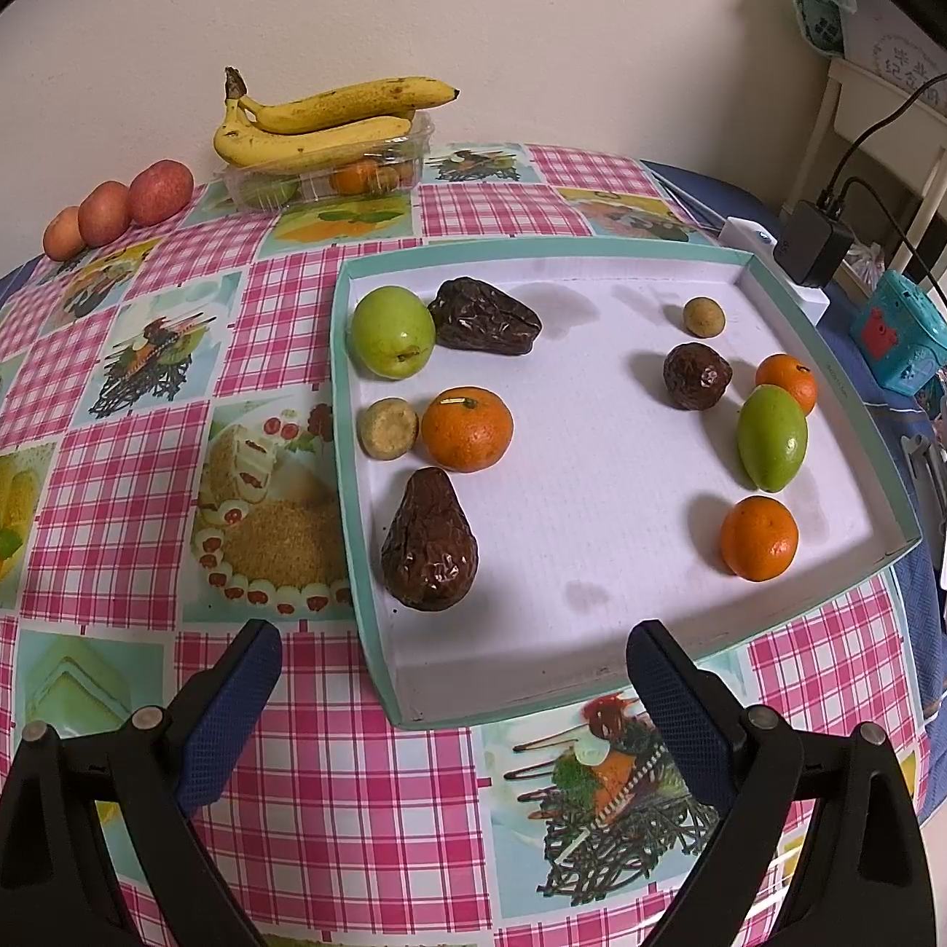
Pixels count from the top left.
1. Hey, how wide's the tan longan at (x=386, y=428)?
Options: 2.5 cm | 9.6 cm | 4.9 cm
2.5 cm
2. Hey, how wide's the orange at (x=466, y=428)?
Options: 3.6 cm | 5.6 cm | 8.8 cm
3.6 cm
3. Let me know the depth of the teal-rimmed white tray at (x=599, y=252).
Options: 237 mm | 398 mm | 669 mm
237 mm
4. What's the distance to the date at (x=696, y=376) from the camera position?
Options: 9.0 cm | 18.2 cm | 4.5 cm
18.2 cm
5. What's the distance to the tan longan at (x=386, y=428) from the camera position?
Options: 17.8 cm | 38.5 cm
17.8 cm
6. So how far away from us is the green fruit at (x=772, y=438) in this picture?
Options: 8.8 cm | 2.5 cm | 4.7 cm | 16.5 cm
16.5 cm
